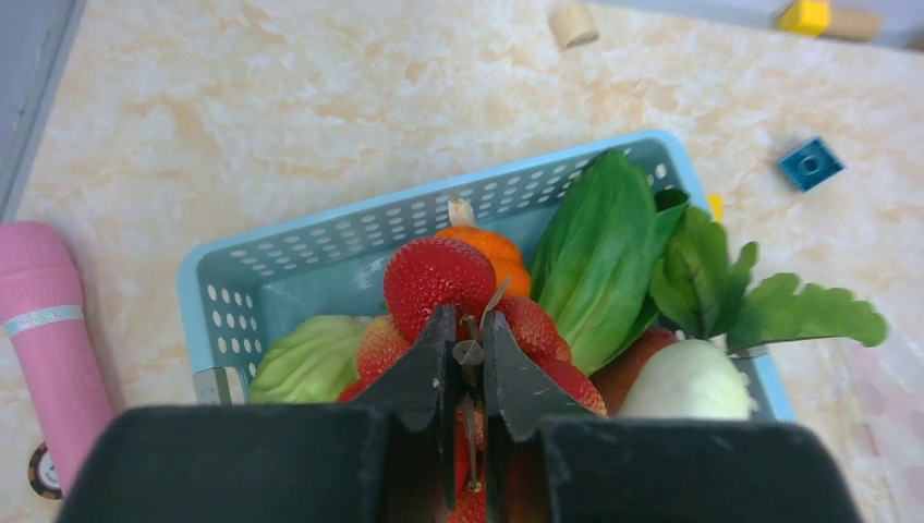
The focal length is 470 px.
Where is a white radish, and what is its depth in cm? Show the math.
Location: (688, 387)
Edge pixels: (636, 378), (742, 380)
Span in the image = √((742 − 636)² + (380 − 378)²) = 106 px
Actual span ≈ 4.9 cm
Depth = focal length × actual span ÷ span in the image = 470 × 4.9 ÷ 106 = 21.7 cm
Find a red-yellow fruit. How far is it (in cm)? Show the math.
Location: (437, 271)
Edge pixels: (385, 298), (492, 265)
Span in the image = √((492 − 385)² + (298 − 265)²) = 112 px
Actual span ≈ 3.9 cm
Depth = focal length × actual span ÷ span in the image = 470 × 3.9 ÷ 112 = 16.4 cm
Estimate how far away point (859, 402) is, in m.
0.343
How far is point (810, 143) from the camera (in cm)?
35.6
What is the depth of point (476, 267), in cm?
16.4
